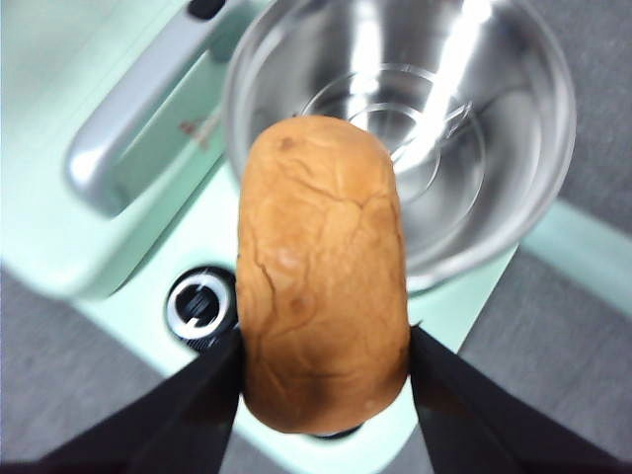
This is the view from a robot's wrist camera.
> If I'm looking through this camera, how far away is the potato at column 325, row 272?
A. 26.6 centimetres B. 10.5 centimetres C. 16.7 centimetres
B. 10.5 centimetres
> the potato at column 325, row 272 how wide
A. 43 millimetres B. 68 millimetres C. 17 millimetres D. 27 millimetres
A. 43 millimetres
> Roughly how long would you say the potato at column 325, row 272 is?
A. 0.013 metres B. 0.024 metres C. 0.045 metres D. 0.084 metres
D. 0.084 metres
